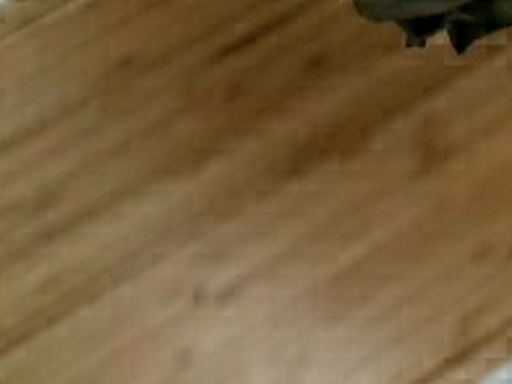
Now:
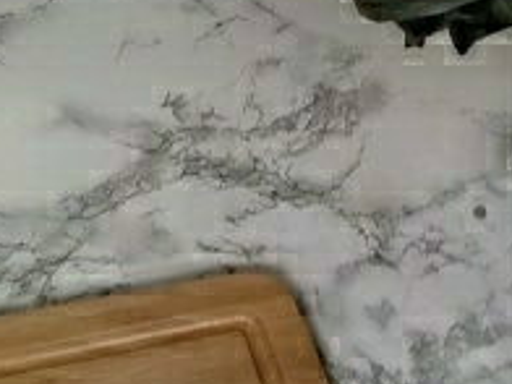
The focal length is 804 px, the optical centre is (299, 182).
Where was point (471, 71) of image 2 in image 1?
out of view
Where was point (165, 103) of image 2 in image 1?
out of view
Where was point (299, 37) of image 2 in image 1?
out of view
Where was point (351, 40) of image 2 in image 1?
out of view
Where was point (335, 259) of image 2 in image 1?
out of view
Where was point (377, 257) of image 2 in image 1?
out of view
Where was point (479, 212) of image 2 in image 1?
out of view
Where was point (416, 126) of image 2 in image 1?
out of view
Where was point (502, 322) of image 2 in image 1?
out of view
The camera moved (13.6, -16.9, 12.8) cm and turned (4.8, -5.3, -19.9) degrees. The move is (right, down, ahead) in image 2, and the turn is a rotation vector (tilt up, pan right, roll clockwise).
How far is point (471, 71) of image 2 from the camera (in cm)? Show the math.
Same point in image 1: out of view, so can't triangulate
Depth ≈ 38.2 cm
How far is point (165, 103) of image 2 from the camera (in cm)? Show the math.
Same point in image 1: out of view, so can't triangulate
Depth ≈ 37.4 cm
